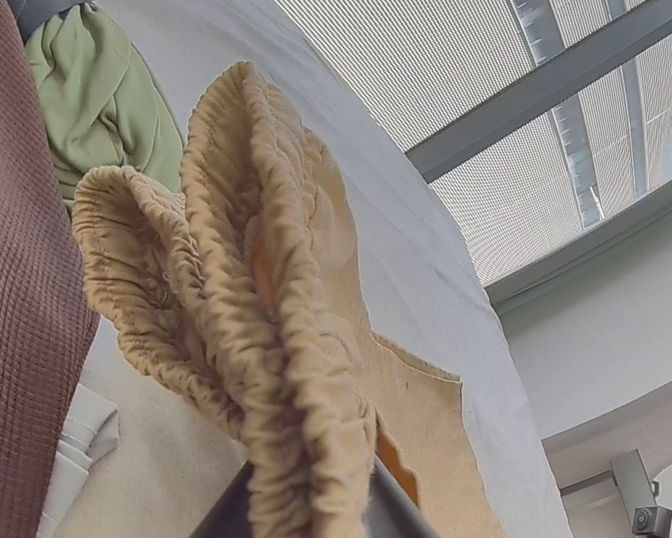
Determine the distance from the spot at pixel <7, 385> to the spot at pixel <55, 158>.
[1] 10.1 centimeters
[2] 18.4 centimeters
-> [1] 10.1 centimeters
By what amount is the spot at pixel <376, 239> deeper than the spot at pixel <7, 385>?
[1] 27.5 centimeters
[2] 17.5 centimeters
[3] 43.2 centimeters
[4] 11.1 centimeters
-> [3] 43.2 centimeters
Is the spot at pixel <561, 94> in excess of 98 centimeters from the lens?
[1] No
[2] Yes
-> [2] Yes
